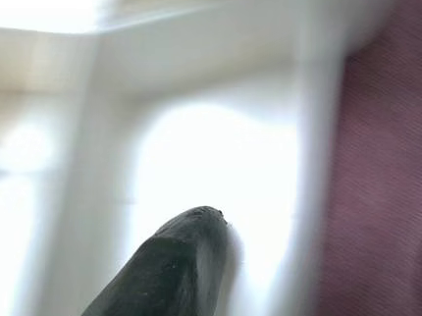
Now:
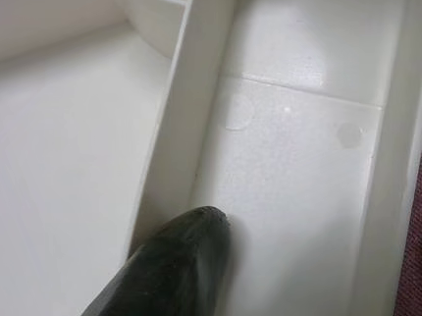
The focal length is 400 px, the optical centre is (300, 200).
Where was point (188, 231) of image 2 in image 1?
on the gripper
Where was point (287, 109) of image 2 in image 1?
hidden
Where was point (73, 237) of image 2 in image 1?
out of view
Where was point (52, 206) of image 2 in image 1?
out of view
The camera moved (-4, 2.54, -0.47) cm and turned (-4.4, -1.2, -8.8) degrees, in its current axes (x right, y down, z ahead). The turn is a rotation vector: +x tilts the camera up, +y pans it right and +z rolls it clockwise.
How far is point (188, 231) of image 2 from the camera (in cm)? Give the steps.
Match in image 1: it moves with the camera, so can't triangulate
Estimated depth ≈ 8.3 cm
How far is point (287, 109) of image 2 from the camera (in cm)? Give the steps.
Match in image 1: hidden, so can't triangulate
Estimated depth ≈ 12.0 cm
